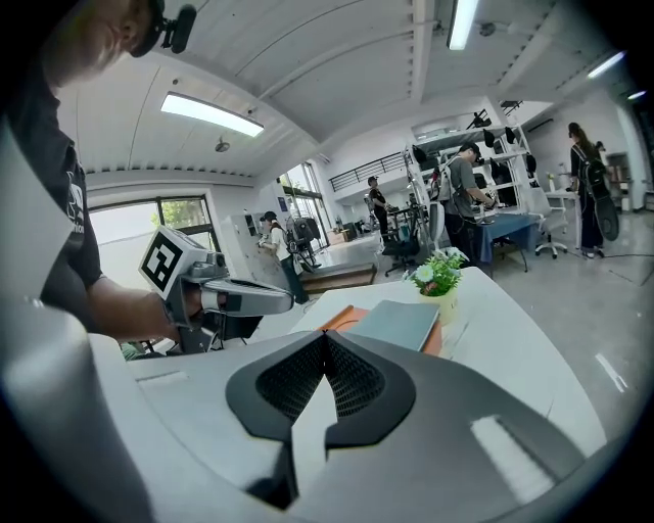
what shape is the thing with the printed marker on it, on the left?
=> It's a cube with flat square faces.
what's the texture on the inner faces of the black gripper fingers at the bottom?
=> They have a fine grid of small raised bumps or dimples.
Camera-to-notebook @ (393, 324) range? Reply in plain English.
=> Looking through the camera, the notebook @ (393, 324) is about 0.29 m away.
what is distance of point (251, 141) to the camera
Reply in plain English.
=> The distance between the camera and point (251, 141) comes out to 2.09 m.
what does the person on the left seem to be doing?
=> Operating a hand-held gripper device
